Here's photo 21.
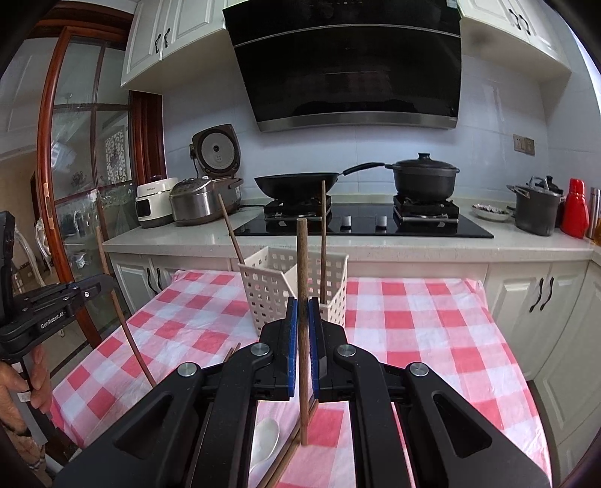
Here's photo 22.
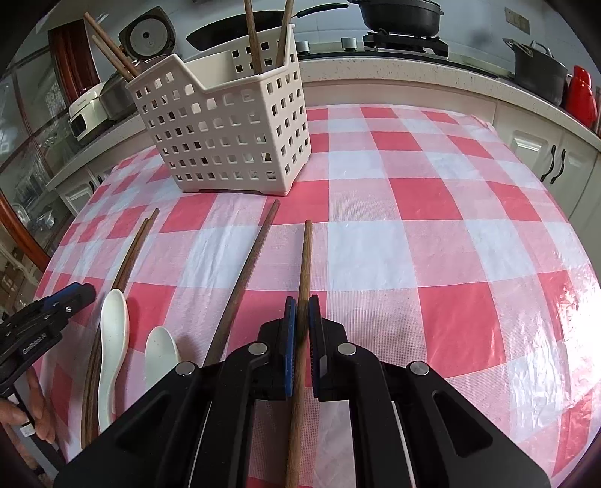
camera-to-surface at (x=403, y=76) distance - 28.4 cm
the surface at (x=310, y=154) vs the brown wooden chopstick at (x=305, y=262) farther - The surface at (x=310, y=154)
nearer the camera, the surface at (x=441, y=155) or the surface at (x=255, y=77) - The surface at (x=255, y=77)
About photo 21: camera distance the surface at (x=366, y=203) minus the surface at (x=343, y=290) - 64.0 cm
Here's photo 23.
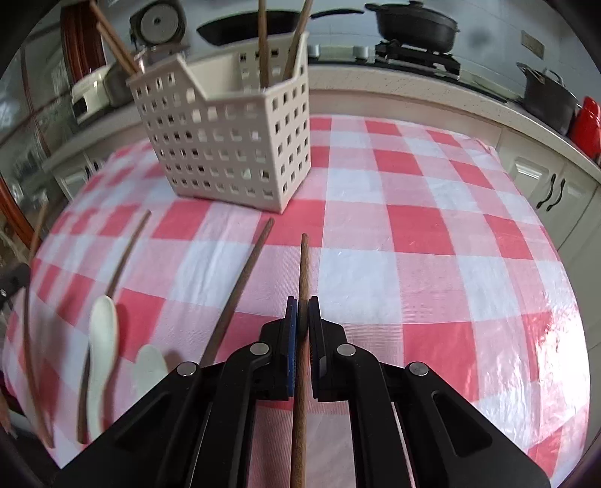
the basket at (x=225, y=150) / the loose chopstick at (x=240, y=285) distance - 10.4 cm
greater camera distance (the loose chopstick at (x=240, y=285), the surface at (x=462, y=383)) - The loose chopstick at (x=240, y=285)
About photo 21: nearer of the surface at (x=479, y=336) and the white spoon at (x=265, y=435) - The white spoon at (x=265, y=435)
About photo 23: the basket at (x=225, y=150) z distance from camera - 16.3 cm
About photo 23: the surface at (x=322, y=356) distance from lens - 7.8 cm
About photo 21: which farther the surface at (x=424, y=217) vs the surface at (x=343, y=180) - The surface at (x=343, y=180)
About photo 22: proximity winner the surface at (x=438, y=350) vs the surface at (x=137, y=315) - The surface at (x=438, y=350)
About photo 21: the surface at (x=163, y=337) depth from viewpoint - 38.7 cm
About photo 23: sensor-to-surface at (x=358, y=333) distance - 13.1 cm
